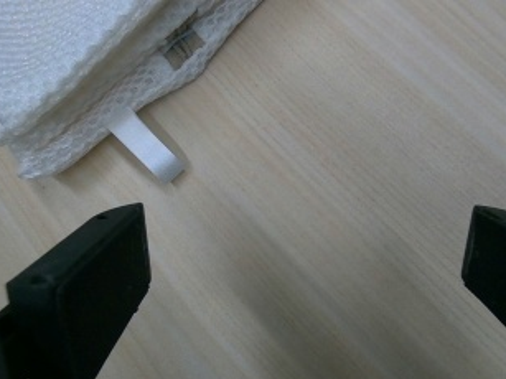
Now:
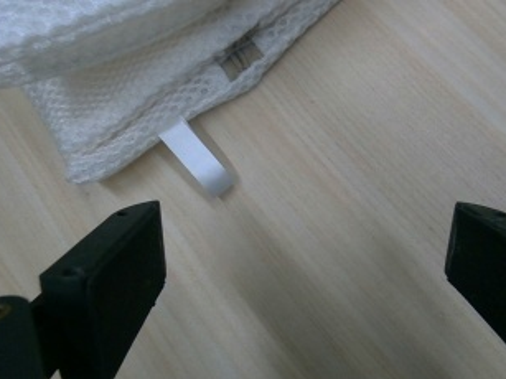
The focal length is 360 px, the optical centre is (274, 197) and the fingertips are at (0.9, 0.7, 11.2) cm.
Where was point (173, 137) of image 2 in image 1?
[123, 128]
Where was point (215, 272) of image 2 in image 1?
[176, 264]
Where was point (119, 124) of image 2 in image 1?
[69, 118]
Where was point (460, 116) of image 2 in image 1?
[397, 90]
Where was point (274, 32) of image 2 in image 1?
[213, 19]
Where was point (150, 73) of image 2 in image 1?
[94, 64]
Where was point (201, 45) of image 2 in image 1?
[142, 34]
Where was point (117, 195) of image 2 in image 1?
[73, 188]
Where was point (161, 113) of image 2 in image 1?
[108, 105]
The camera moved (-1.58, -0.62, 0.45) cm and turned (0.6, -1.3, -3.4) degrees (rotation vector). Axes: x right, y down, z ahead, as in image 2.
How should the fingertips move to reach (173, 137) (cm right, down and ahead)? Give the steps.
Match in image 1: (123, 128)
Lens distortion: small
Without the rotation = (123, 128) rotated by (-0.6, 1.3, 3.4) degrees = (137, 124)
Shift in x = 137 − 173 = -36 px
Pixels from centre = 137 − 274 = -137 px
Depth = (focal length × move right − pixels from centre × move ahead) ÷ shift = (360 × (-1.58) − (-137) × 0.45) ÷ (-36) = (-568.8 − (-61.65)) ÷ (-36) = -507.15 ÷ (-36) = 14.1 cm
Right of the camera = (x − centre x) × depth ÷ focal length = (173 − 274) × 14.1 ÷ 360 = -4.0 cm
Down from the camera = (y − centre y) × depth ÷ focal length = (137 − 197) × 14.1 ÷ 360 = -2.4 cm
Offset = (right, down, depth) − fingertips = (-4.0, -2.4, 14.1) − (0.9, 0.7, 11.2) = (-4.9, -3.1, 2.9) cm
Between the fingers? no
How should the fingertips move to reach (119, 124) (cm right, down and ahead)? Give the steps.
Match in image 1: (69, 118)
Lens distortion: small
Without the rotation = (69, 118) rotated by (-0.6, 1.3, 3.4) degrees = (85, 111)
Shift in x = 85 − 119 = -34 px
Pixels from centre = 85 − 274 = -189 px
Depth = (focal length × move right − pixels from centre × move ahead) ÷ shift = (360 × (-1.58) − (-189) × 0.45) ÷ (-34) = (-568.8 − (-85.05)) ÷ (-34) = -483.75 ÷ (-34) = 14.2 cm
Right of the camera = (x − centre x) × depth ÷ focal length = (119 − 274) × 14.2 ÷ 360 = -6.1 cm
Down from the camera = (y − centre y) × depth ÷ focal length = (124 − 197) × 14.2 ÷ 360 = -2.9 cm
Offset = (right, down, depth) − fingertips = (-6.1, -2.9, 14.2) − (0.9, 0.7, 11.2) = (-7.0, -3.6, 3.0) cm
Between the fingers? no
